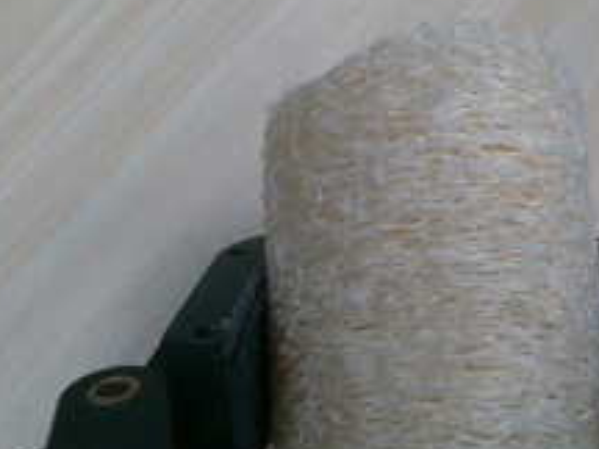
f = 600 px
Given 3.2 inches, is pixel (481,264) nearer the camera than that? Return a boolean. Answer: true
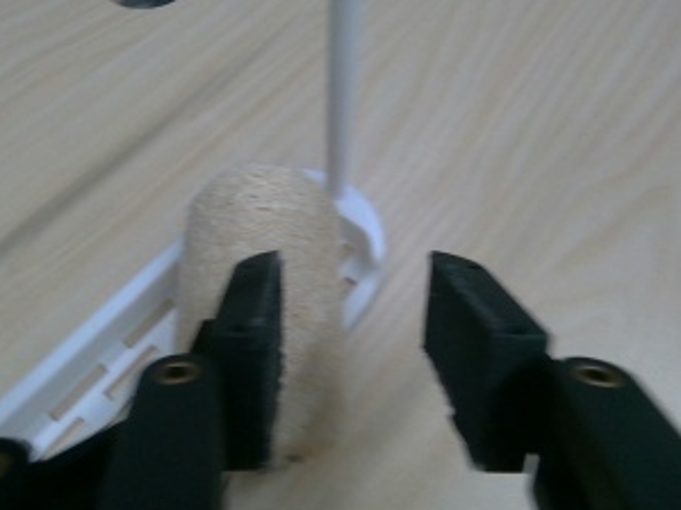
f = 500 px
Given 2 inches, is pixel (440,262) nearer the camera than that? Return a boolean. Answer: false
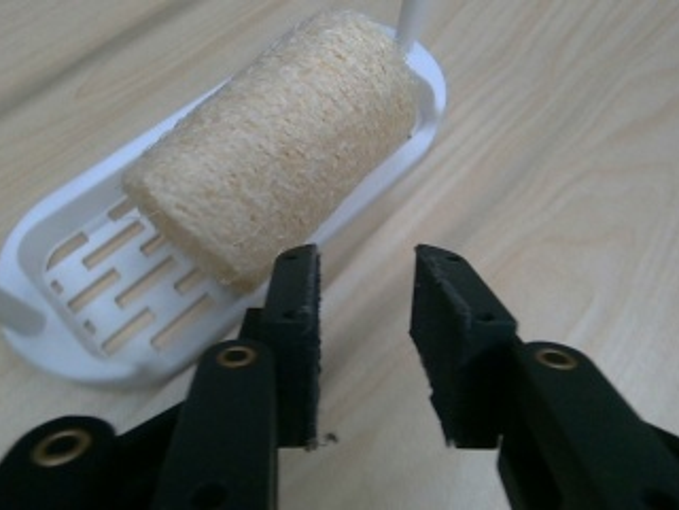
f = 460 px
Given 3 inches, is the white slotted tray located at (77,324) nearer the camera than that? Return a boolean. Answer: false
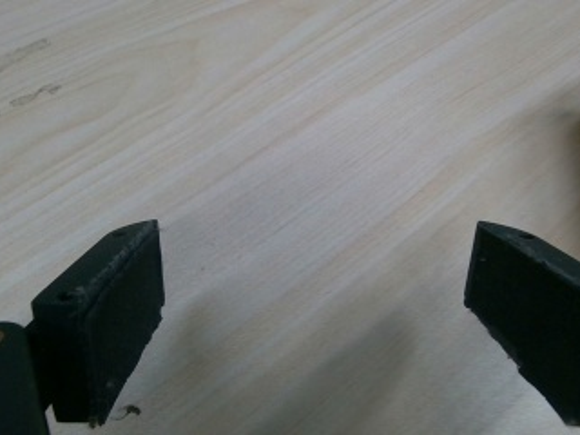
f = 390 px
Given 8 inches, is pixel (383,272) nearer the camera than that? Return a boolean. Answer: true
